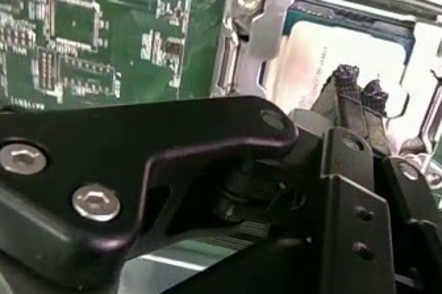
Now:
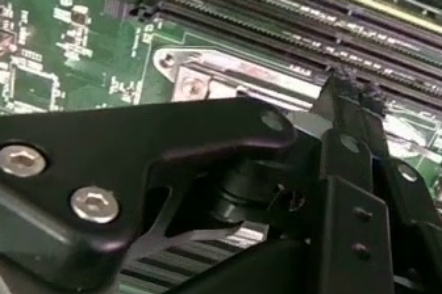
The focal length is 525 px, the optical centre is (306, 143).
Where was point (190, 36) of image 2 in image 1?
out of view
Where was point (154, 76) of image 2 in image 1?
out of view
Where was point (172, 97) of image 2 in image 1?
[225, 11]
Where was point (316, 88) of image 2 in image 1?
out of view
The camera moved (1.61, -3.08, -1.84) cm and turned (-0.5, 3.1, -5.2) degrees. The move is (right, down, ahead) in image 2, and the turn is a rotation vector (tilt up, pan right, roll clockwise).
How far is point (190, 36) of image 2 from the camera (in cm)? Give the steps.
Same point in image 1: out of view, so can't triangulate
Estimated depth ≈ 18.0 cm
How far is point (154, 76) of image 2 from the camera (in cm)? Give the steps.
Same point in image 1: out of view, so can't triangulate
Estimated depth ≈ 18.8 cm
